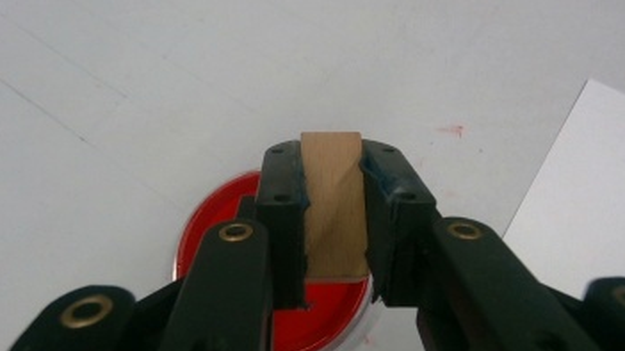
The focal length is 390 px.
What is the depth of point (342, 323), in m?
0.140
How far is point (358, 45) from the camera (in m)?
0.199
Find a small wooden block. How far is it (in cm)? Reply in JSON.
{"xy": [332, 200], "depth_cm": 10.3}
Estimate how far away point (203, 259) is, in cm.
7.0
